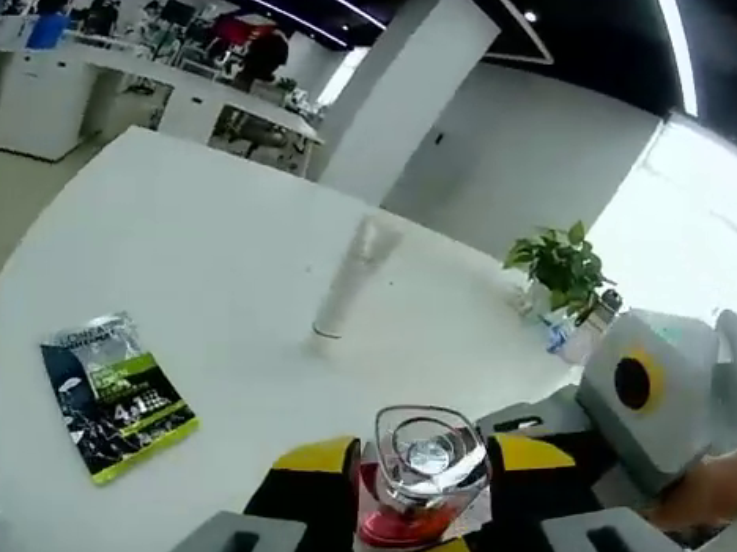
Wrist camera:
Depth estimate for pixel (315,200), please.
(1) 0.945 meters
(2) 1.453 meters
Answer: (1)
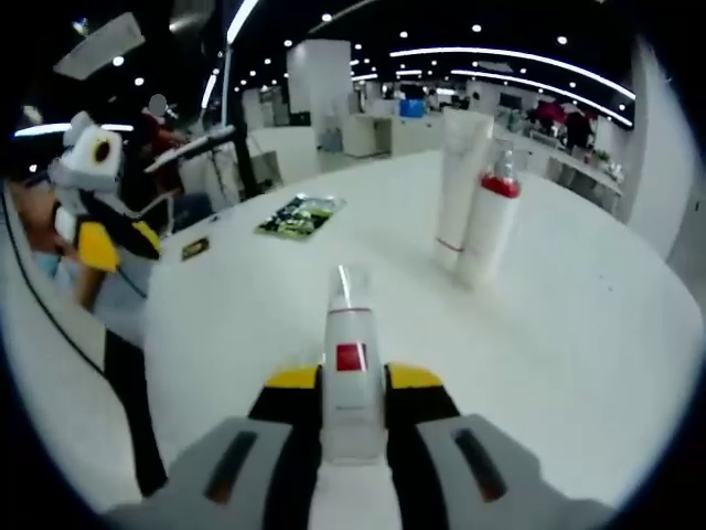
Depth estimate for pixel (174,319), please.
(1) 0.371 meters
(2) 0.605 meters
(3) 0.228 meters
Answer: (3)
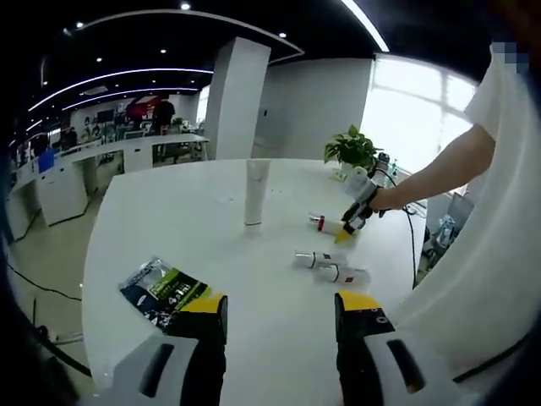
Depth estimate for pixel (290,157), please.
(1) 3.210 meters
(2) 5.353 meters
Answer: (1)
